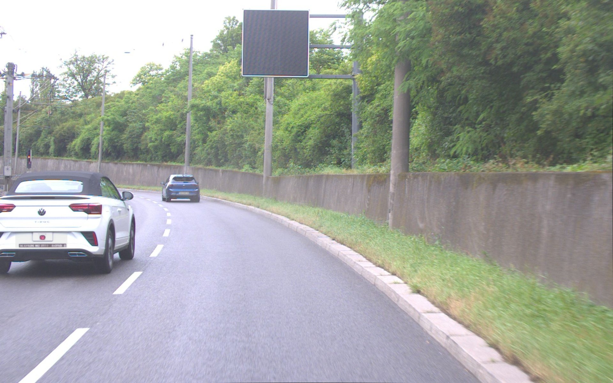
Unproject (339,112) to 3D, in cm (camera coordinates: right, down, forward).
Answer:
(134, -287, 4236)

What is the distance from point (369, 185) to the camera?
27.9 metres

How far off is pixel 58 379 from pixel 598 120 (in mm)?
10507

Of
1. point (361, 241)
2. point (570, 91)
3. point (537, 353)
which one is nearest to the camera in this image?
point (537, 353)

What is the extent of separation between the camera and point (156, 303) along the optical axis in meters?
12.7

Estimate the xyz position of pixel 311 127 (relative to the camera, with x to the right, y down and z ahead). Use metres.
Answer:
(0.29, -2.45, 44.68)

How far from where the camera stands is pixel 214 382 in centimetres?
807

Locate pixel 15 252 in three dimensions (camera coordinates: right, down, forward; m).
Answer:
(-3.90, 0.87, 14.74)

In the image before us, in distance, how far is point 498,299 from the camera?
10.3m

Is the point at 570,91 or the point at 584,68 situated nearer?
the point at 584,68

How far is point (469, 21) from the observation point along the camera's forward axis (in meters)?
17.1

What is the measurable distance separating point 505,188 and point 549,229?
2214 millimetres

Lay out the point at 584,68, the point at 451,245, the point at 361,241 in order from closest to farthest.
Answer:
the point at 584,68 < the point at 451,245 < the point at 361,241

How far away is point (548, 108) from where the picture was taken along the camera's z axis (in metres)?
14.6

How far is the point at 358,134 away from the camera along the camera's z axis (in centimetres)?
4022

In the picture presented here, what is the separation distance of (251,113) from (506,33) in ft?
191

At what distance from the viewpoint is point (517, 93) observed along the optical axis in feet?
59.7

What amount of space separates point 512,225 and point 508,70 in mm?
4708

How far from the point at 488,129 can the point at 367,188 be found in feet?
16.6

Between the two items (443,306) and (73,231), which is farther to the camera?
(73,231)

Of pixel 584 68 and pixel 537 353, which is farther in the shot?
pixel 584 68

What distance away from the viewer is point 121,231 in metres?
15.2

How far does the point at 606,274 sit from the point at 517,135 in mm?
10144
